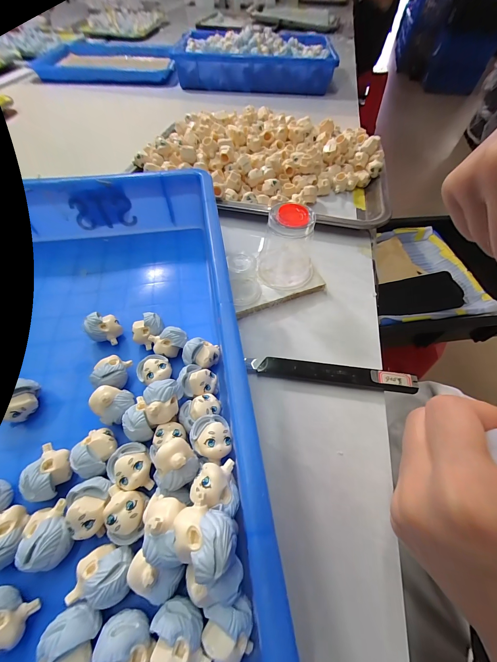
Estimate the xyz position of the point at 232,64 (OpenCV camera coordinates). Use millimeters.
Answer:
(-35, -566, 562)

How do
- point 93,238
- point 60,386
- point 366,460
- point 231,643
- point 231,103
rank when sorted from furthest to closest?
point 231,103
point 93,238
point 60,386
point 366,460
point 231,643

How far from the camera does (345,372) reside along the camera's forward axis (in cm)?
20.8

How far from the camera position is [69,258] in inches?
11.14

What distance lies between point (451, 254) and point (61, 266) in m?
0.721

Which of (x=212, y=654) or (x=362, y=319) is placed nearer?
(x=212, y=654)

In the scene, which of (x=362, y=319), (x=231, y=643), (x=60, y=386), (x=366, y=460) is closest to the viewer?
(x=231, y=643)

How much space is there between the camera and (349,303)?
26.1 cm

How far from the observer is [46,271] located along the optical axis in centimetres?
26.8

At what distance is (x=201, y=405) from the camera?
0.172m

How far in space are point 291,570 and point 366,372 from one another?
0.445 feet

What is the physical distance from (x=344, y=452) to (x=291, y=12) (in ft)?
5.703

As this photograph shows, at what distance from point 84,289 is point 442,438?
294 millimetres

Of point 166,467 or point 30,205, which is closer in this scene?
point 166,467

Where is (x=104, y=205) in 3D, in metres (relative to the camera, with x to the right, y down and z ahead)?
(-0.151, -0.132, 0.277)

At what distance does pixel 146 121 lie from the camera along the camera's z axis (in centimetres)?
66.1

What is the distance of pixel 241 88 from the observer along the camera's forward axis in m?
0.614

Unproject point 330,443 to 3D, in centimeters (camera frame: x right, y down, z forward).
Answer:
(5.7, 7.9, 18.5)

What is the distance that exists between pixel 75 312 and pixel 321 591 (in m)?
0.271

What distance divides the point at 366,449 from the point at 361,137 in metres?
0.438

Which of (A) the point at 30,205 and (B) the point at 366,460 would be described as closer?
(B) the point at 366,460

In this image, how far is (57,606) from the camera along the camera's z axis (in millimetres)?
135

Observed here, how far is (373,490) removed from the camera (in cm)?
17.2
